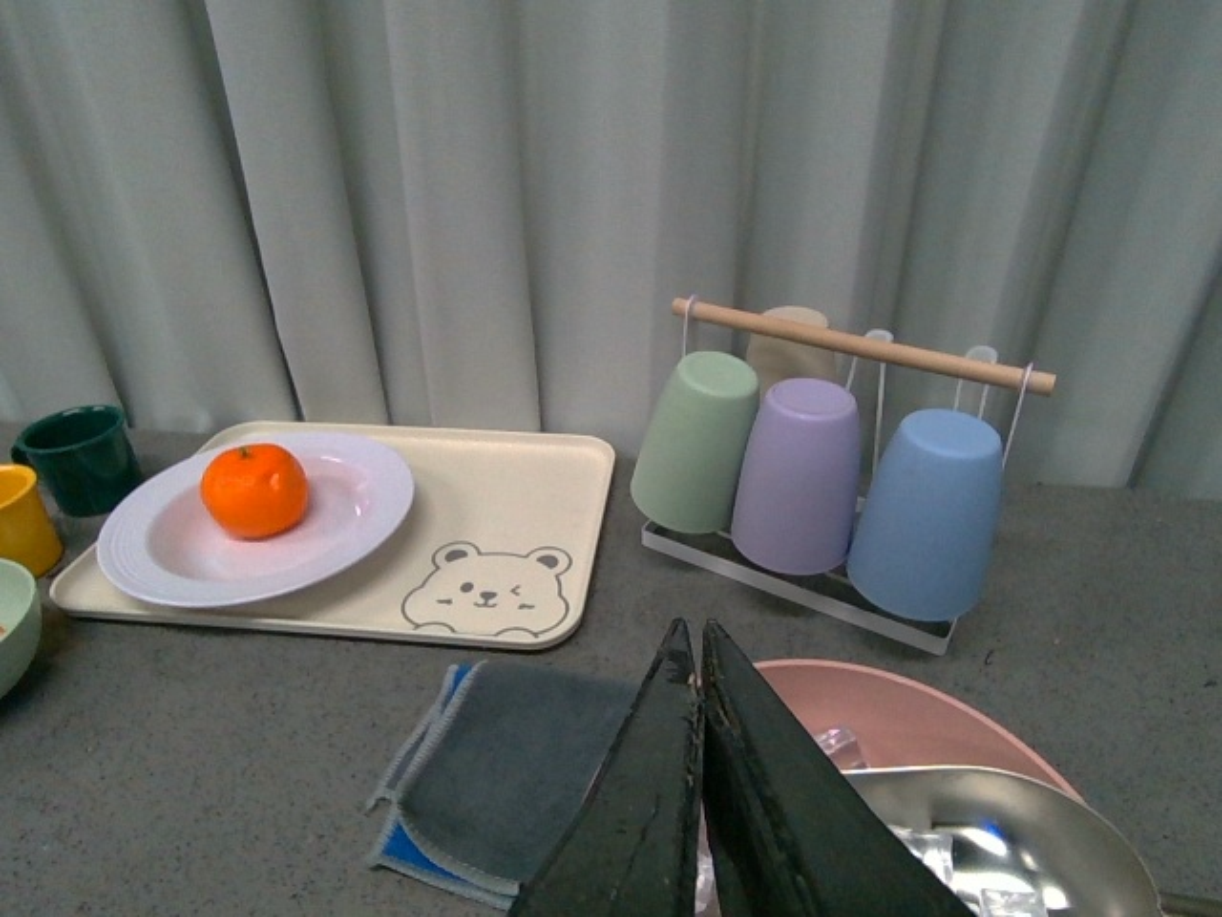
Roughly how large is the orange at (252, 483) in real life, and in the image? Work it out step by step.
True size ≈ 7.3 cm
Edges: (240, 445), (270, 536)
Apparent size = √((270 − 240)² + (536 − 445)²) = 96 px
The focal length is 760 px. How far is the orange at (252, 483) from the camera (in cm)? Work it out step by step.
Distance = focal length × true size / apparent size = 760 × 7.3 / 96 = 57.8 cm
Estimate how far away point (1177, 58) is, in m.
0.525
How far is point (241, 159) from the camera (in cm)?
57.5
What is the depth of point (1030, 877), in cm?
26.8
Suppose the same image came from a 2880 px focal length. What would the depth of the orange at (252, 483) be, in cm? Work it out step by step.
Distance = focal length × true size / apparent size = 2880 × 7.3 / 96 = 219.0 cm
